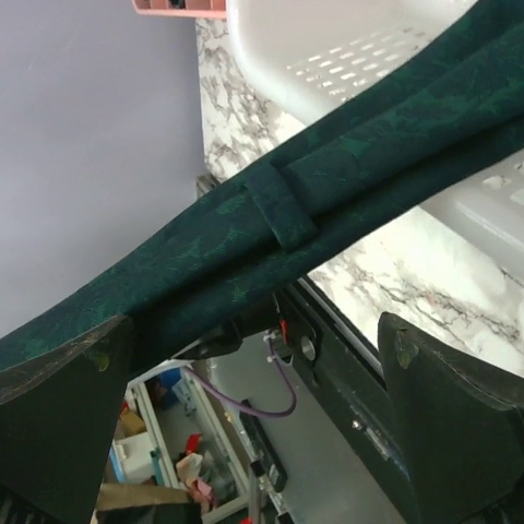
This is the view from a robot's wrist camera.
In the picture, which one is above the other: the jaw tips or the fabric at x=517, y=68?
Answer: the fabric at x=517, y=68
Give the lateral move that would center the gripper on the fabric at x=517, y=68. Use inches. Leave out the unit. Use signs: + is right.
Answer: 3.1
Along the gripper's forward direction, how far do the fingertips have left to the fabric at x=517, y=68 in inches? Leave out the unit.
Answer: 1.7
